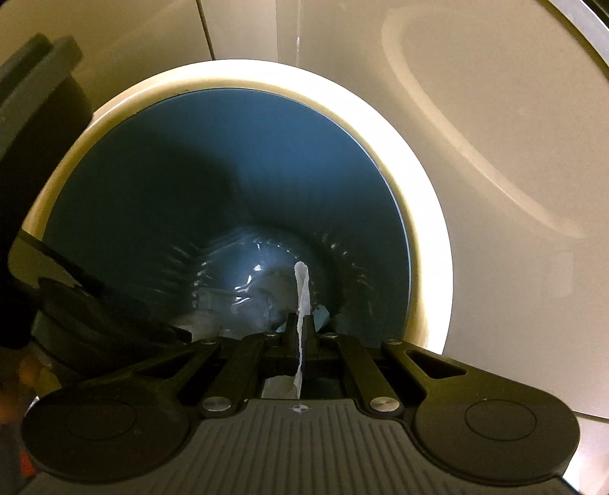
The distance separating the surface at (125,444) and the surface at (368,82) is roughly 21cm.
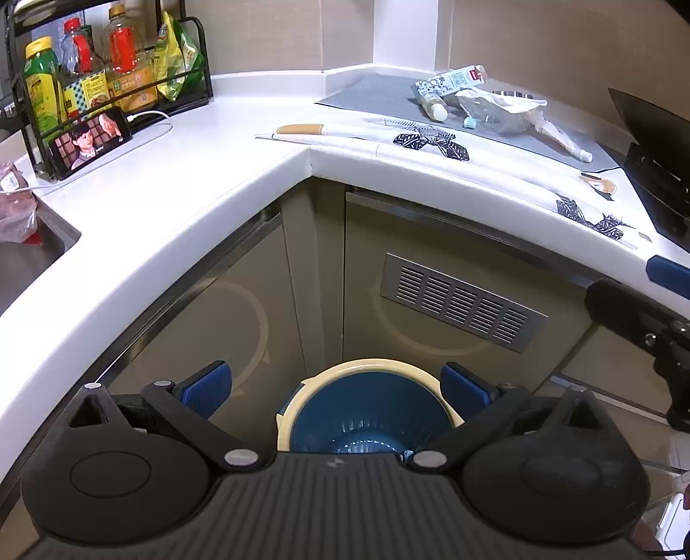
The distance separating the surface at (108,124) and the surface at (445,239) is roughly 60cm.
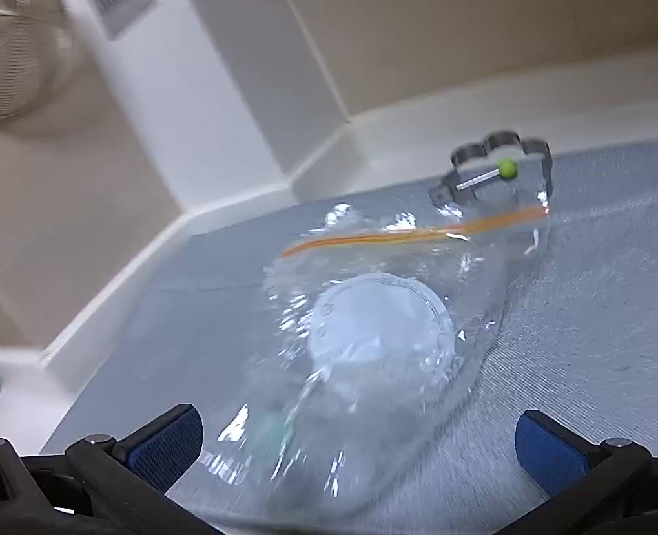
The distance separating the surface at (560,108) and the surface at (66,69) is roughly 48cm.
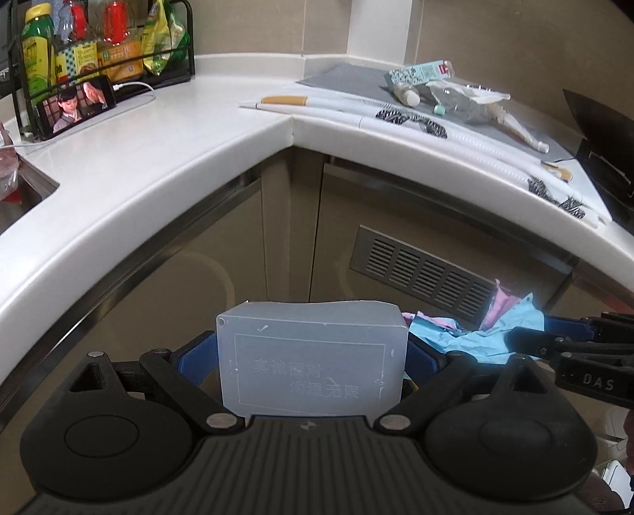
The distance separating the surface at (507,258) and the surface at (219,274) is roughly 35cm.
